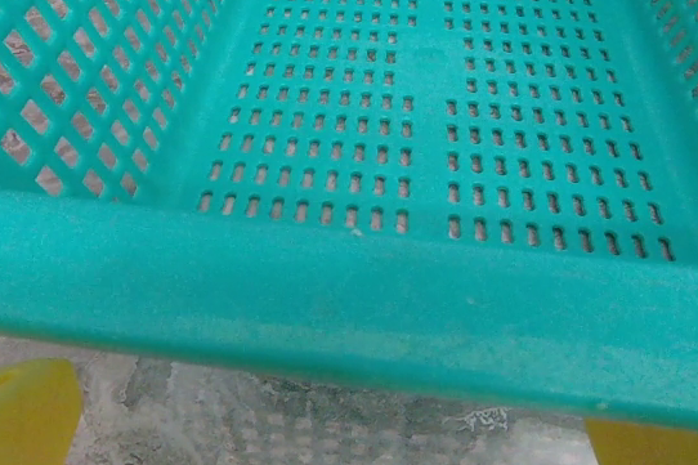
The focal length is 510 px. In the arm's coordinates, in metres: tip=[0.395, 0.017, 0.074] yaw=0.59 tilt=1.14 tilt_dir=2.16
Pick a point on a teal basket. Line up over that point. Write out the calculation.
Teal basket: at (316, 320)
Spot straight below the gripper: (328, 388)
Gap right in the picture ≈ -0.001 m
Gap up in the picture ≈ -0.005 m (measured parallel to the ground, though from here the point appears above the landing spot)
Picture right, in the arm's axes = (cos(yaw), sin(yaw)) = (cos(0.59), sin(0.59)) = (0.831, 0.556)
Picture up, in the arm's axes = (-sin(yaw), cos(yaw)) = (-0.556, 0.831)
Move = gap right × picture right + gap up × picture up = -0.001 × (0.831, 0.556) + (-0.005) × (-0.556, 0.831) = (0.002, -0.005) m
Target = tip + move = (0.395, 0.017) + (0.002, -0.005) = (0.397, 0.012) m
Length of the move = √(0.002² + (-0.005)²) = 0.005 m
Already lined up (within 0.02 m)? 0.005 < 0.02, so yes
